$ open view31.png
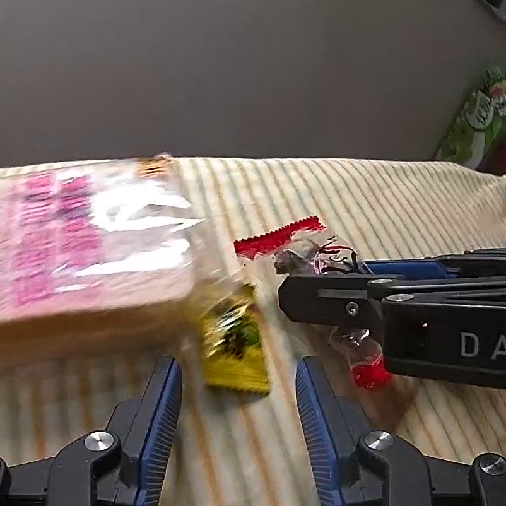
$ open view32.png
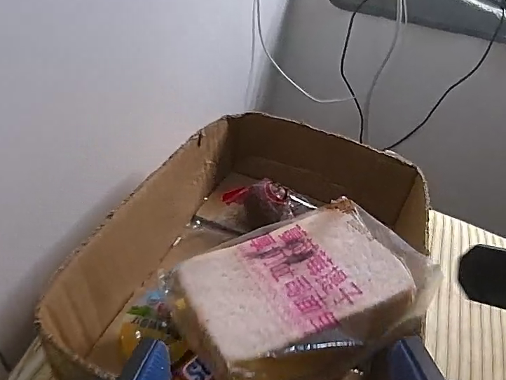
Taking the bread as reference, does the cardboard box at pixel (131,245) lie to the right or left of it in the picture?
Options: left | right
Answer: left
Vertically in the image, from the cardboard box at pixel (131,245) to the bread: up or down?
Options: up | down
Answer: down
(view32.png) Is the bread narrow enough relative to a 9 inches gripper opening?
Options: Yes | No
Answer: Yes
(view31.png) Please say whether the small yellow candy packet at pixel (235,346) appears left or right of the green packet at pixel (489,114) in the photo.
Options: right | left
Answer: left
